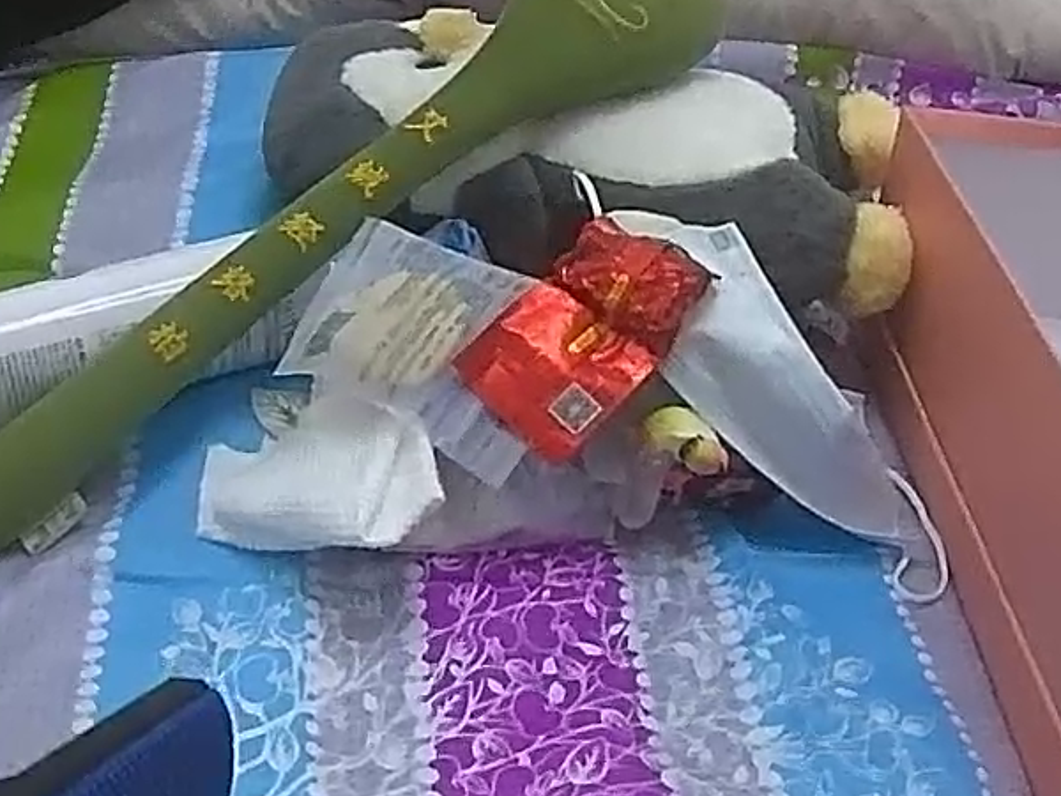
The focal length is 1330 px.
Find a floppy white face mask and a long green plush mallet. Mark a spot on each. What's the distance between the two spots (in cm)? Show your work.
Floppy white face mask: at (768, 407), depth ≈ 52.1 cm
Long green plush mallet: at (379, 195), depth ≈ 55.4 cm
Gap in the image plane ≈ 18.6 cm
Depth gap = 55.4 - 52.1 = 3.3 cm
Distance = √(gap in the image plane² + depth gap²) = √(18.6² + 3.3²) = 18.9 cm
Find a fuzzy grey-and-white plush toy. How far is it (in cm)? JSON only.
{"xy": [662, 142], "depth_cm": 60.4}
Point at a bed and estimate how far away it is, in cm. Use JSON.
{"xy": [520, 747], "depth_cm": 44.6}
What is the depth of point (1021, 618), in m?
0.486
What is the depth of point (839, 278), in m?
0.591
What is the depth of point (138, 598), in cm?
46.1
